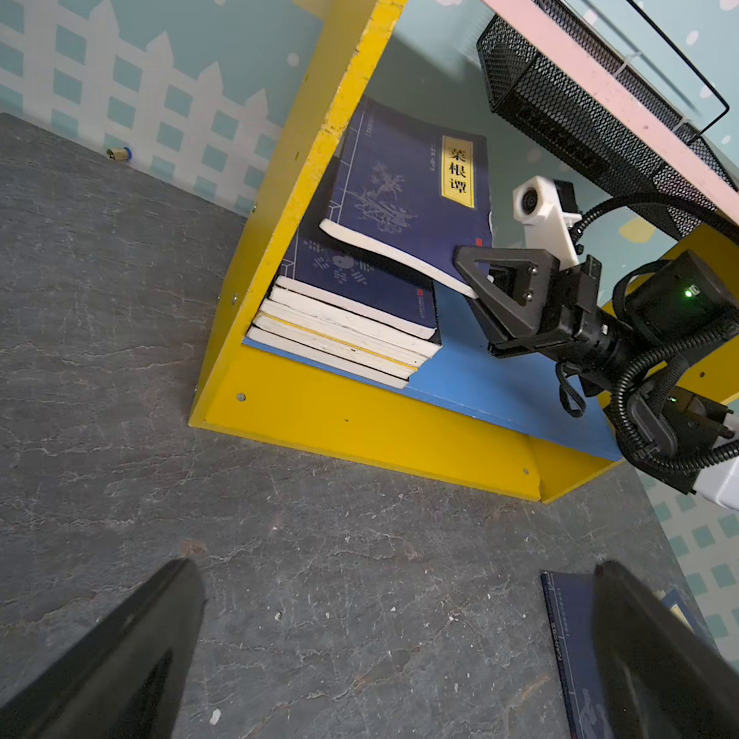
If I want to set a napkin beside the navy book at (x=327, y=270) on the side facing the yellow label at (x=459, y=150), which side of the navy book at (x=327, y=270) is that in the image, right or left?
right
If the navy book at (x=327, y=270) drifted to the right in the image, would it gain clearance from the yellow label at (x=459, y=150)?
no
